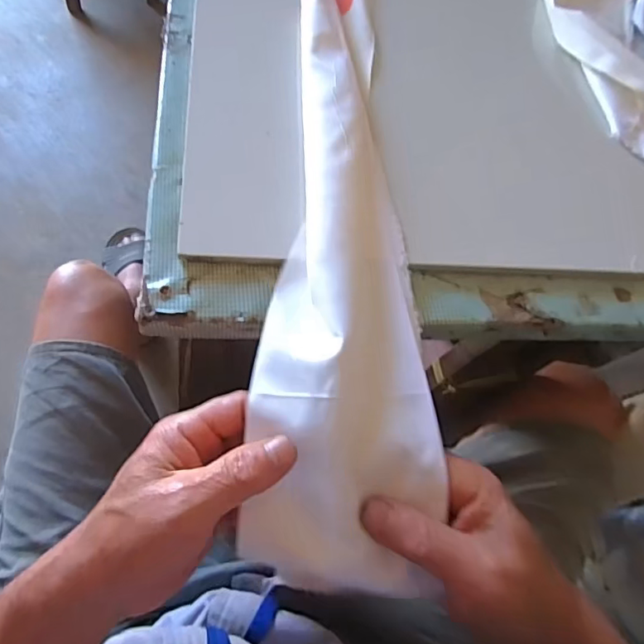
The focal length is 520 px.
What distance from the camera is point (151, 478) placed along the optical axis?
0.902 ft

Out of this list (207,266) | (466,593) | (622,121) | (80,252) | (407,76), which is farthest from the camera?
(80,252)

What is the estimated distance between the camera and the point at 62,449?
1.432 feet

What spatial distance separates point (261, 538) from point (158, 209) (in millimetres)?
216

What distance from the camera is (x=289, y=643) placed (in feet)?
1.38

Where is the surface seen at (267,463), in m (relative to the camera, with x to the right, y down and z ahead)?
(-0.031, 0.068, 0.280)

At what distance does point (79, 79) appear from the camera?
1.19 meters

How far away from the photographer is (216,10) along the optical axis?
440mm

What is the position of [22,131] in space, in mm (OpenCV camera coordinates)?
(-719, -456, 1082)

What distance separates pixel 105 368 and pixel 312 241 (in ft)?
0.83

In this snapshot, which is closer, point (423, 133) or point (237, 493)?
point (237, 493)

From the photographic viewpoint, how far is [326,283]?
0.33m

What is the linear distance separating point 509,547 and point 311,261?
0.592ft

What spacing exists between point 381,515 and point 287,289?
0.14 meters

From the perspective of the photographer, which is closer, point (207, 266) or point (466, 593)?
point (466, 593)

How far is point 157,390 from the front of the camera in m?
0.67

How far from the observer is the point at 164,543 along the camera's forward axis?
0.27m

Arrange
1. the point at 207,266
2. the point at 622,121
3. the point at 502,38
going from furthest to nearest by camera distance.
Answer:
the point at 502,38 → the point at 622,121 → the point at 207,266

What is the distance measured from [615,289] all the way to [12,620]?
0.42 metres

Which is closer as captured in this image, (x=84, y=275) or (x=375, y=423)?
(x=375, y=423)

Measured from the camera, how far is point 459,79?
0.80m

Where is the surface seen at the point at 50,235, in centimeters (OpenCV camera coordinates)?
(-57.9, -18.4, 100.8)

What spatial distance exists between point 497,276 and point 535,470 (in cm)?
21.6
